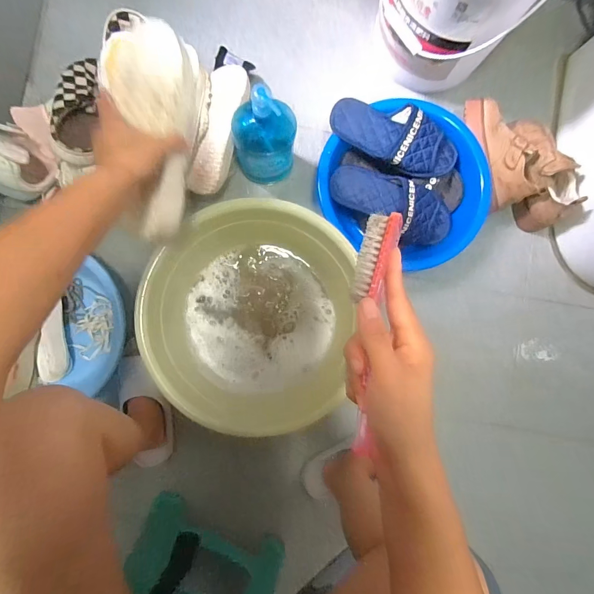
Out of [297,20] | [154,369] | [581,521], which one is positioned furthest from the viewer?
[581,521]

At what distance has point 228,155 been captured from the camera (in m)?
0.661

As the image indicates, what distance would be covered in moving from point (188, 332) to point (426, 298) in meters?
0.521

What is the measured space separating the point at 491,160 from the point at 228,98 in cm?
53.1

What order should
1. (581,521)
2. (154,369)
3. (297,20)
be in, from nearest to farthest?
(154,369) → (297,20) → (581,521)

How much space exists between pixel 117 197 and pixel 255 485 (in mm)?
659

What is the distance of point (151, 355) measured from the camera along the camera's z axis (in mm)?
579

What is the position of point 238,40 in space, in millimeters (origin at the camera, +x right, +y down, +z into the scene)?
(-129, -568, 761)

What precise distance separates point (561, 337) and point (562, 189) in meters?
0.331

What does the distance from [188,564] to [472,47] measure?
961 mm

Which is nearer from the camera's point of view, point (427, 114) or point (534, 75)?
point (427, 114)

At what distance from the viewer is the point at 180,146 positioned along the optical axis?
419mm

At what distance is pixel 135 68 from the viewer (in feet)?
1.353

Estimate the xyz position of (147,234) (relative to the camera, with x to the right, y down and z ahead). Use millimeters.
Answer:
(-196, -83, 451)

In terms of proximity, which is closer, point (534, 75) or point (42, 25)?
point (42, 25)

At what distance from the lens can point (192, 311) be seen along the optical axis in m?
0.707

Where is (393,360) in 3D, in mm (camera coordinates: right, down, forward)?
(68, 44, 240)

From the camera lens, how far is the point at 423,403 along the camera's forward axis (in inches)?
9.48

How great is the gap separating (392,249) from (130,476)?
68.1 centimetres

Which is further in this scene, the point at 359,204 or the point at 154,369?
the point at 359,204

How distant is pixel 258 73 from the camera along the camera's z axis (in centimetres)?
76.1

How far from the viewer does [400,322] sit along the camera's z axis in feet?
0.857

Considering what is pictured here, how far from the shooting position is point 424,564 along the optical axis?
23.4cm
